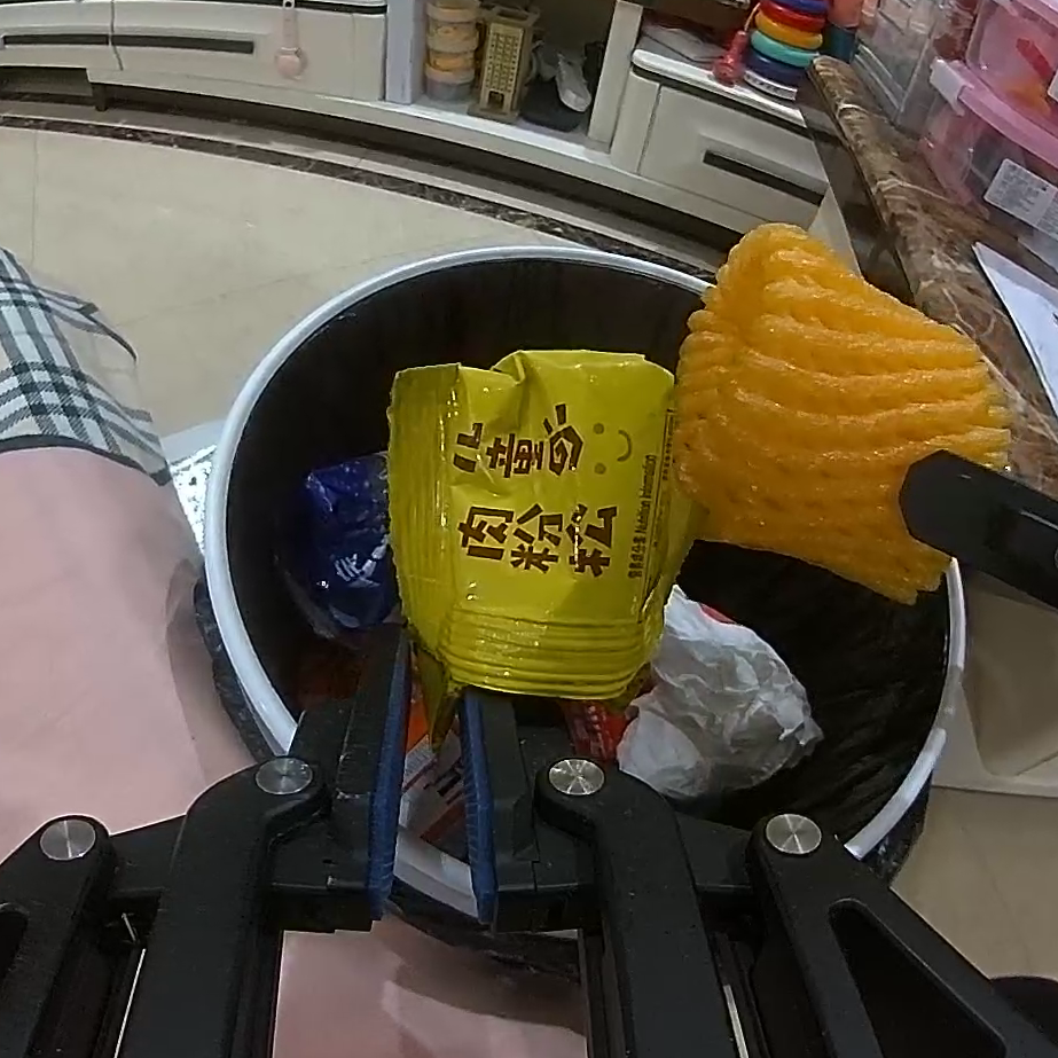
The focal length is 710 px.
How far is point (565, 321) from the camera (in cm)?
23.4
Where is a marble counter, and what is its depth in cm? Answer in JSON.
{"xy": [979, 284], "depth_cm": 35.6}
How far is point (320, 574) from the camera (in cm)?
18.0
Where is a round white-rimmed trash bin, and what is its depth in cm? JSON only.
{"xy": [245, 445], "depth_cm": 16.3}
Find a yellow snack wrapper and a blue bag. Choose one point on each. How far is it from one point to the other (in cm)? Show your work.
Yellow snack wrapper: pixel (538, 514), depth ≈ 9.6 cm
Blue bag: pixel (349, 554), depth ≈ 18.1 cm
Gap across the image ≈ 3.9 cm
Depth gap = 18.1 - 9.6 = 8.5 cm
Distance = √(gap across the image² + depth gap²) = √(3.9² + 8.5²) = 9.4 cm
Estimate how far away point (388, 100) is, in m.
1.109
